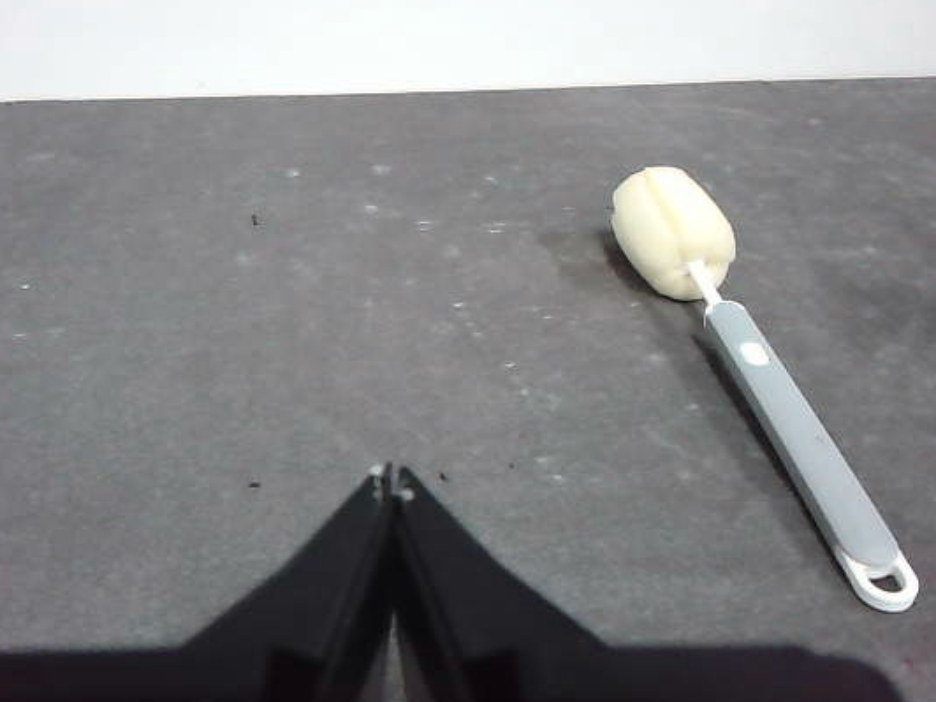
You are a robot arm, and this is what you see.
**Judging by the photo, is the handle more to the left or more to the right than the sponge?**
right

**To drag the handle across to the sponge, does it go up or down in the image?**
up

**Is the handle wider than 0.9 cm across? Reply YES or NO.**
YES

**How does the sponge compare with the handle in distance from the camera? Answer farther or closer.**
farther

